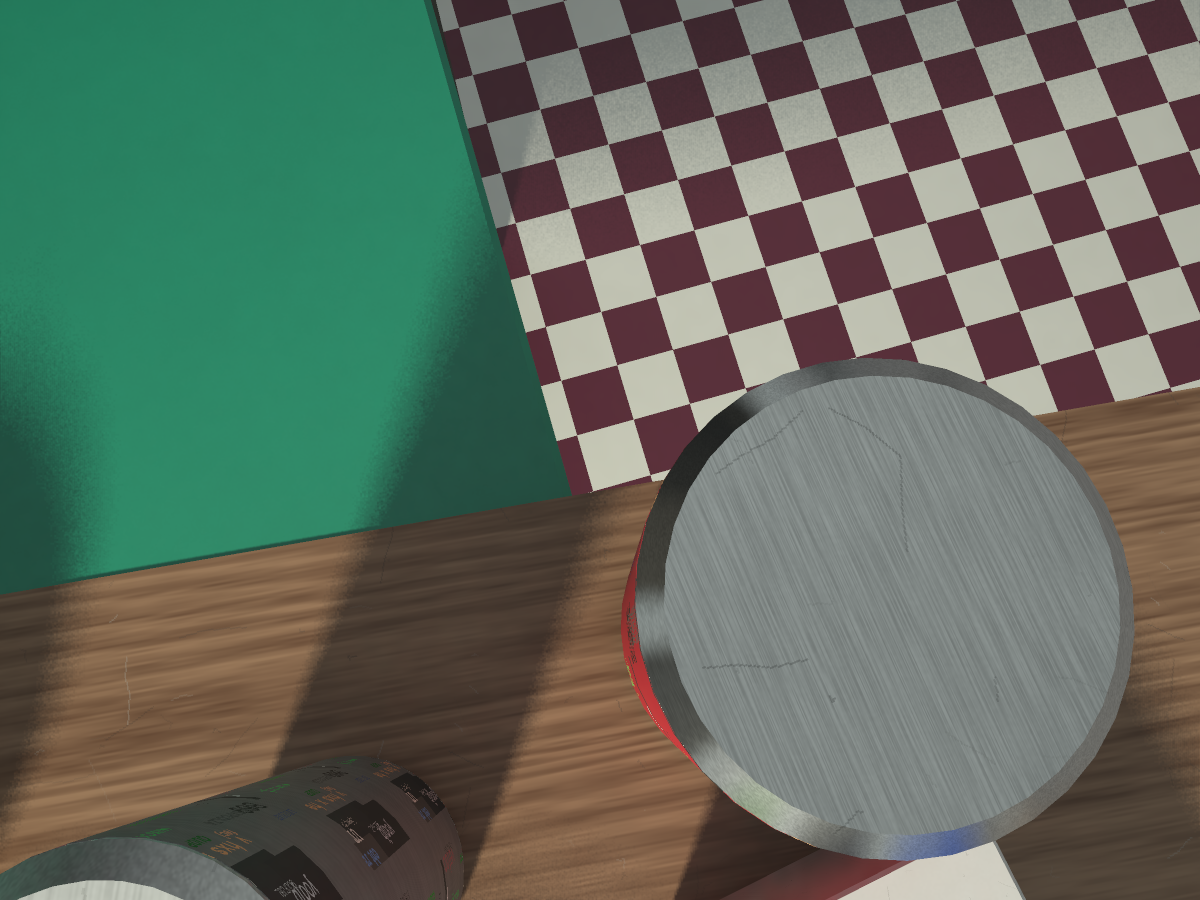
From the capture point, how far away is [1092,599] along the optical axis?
0.154 metres

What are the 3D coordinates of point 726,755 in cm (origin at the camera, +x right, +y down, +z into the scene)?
(1.8, 4.3, 15.0)

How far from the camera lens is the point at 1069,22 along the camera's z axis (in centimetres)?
117.0

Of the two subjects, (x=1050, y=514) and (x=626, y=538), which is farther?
(x=626, y=538)

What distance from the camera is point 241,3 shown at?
0.975 feet

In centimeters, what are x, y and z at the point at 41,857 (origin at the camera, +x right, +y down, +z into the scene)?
(-6.7, 4.9, 12.7)

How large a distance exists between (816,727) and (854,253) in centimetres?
102.3

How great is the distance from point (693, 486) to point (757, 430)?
1.3 centimetres

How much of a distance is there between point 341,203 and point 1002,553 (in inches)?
7.85

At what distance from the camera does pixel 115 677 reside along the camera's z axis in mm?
259

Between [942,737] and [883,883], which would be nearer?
[942,737]

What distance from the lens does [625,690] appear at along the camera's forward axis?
0.259 metres

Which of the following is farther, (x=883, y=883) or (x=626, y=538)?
(x=626, y=538)

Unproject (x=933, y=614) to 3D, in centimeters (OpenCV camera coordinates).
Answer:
(4.8, 2.4, 15.4)

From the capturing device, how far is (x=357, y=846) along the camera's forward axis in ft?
0.560

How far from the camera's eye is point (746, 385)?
1086mm

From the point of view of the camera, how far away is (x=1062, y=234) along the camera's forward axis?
3.675 ft

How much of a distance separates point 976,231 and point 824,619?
3.492 ft

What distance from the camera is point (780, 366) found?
1.091 metres

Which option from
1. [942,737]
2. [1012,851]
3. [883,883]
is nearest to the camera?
[942,737]

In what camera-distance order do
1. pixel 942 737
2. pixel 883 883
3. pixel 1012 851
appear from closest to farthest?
1. pixel 942 737
2. pixel 883 883
3. pixel 1012 851

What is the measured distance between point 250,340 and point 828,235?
3.039 feet

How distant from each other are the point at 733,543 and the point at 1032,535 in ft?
0.144
